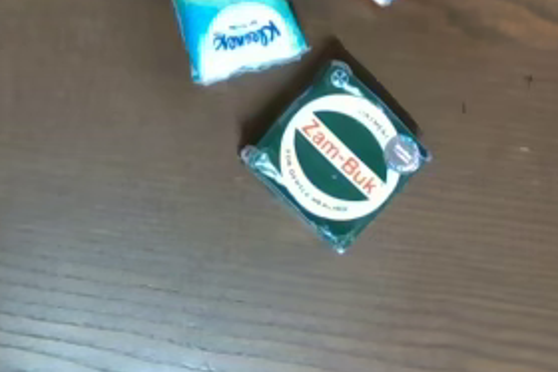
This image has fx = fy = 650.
Before I pick it up, is the green Zam-Buk tin wider than 5in?
Answer: No
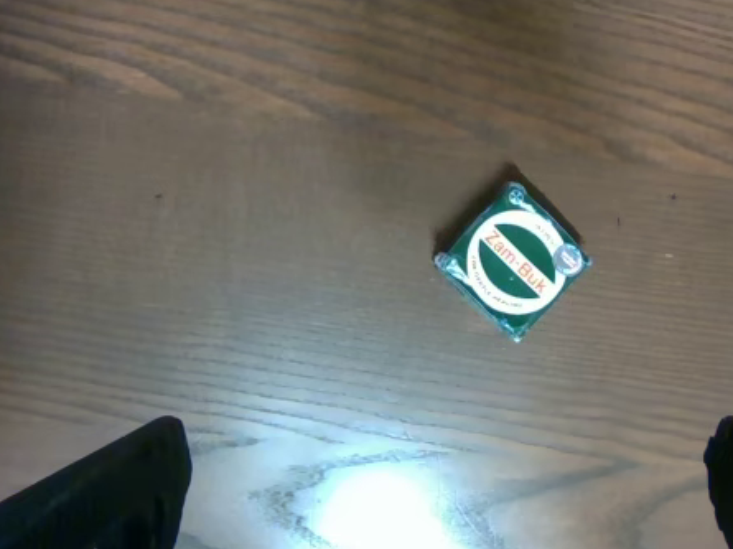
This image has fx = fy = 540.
Before I pick it up, is the teal packet @ [516, 259] wider than 5in?
Answer: No
